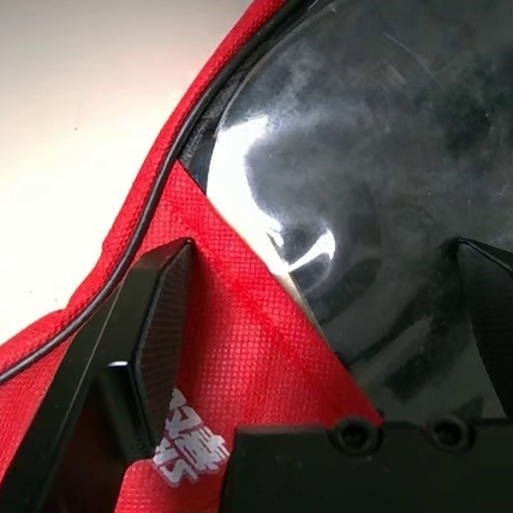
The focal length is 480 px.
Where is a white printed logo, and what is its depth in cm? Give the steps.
Position in the image: (188, 452)
Edges: (156, 467), (202, 424)
Span in the image = √((202 − 156)² + (467 − 424)²) = 63 px
Physical span ≈ 1.7 cm
Depth = focal length × physical span / span in the image = 480 × 1.7 / 63 = 13.0 cm
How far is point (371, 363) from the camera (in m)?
0.14
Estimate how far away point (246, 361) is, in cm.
12.7
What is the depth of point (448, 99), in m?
0.14
